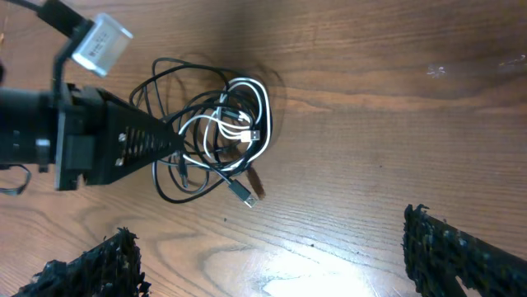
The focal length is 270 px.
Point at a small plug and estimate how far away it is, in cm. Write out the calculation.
Position in the image: (240, 190)
Edges: (232, 182), (254, 205)
Apparent size = sqrt((254 - 232)^2 + (205 - 182)^2) = 32 px
Physical size ≈ 4.2 cm
Distance from the camera = focal length * physical size / apparent size = 270 * 4.2 / 32 = 35.4 cm
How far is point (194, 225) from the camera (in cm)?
39.2
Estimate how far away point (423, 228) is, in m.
0.082
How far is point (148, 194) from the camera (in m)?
0.441
